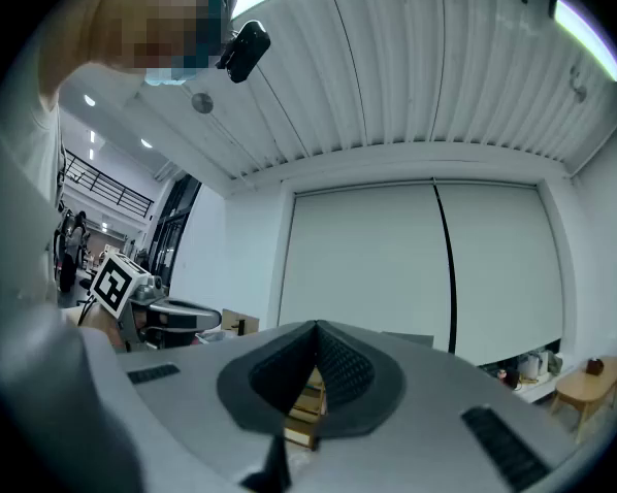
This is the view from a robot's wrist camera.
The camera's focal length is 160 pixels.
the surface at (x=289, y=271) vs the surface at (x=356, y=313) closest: The surface at (x=356, y=313).
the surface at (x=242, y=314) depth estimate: 5.3 feet.
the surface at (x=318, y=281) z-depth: 5.3 feet.
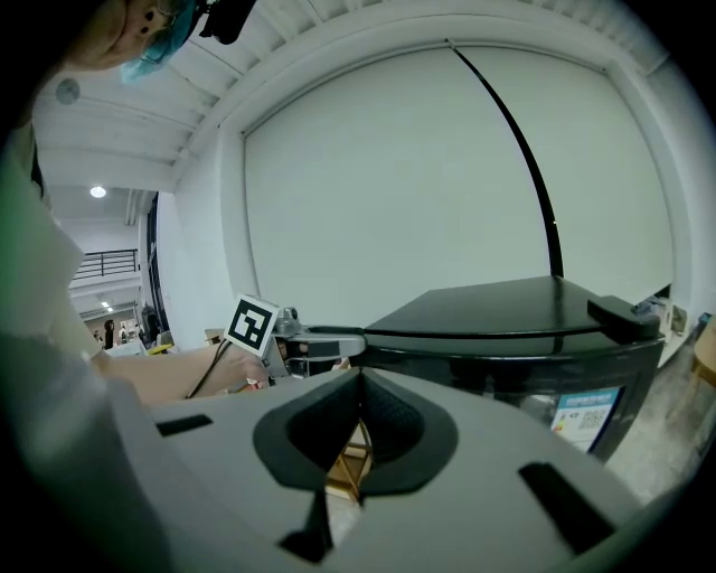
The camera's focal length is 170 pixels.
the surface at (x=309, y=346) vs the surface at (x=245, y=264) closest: The surface at (x=309, y=346).
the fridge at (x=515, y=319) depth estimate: 0.6 feet.
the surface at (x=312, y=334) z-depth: 0.8 feet.
